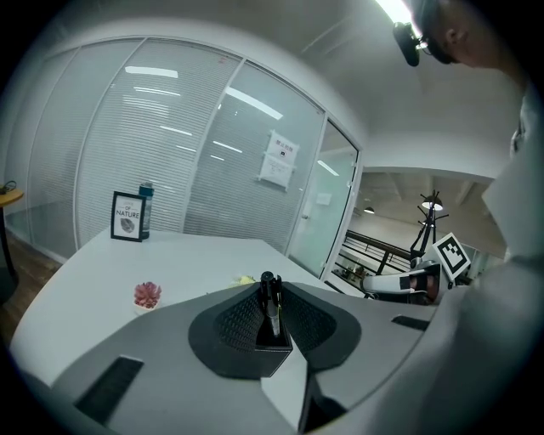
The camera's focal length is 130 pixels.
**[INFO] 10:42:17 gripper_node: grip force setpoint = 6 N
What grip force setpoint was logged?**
6 N

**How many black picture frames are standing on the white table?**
One

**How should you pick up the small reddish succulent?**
Gently, without crushing its leaves

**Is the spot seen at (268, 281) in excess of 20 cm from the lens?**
nope

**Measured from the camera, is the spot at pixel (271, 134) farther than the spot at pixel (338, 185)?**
nope

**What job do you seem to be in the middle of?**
Handling small items on a table

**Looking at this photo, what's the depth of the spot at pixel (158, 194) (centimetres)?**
approximately 76.0 cm

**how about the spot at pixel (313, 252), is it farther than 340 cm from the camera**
nope

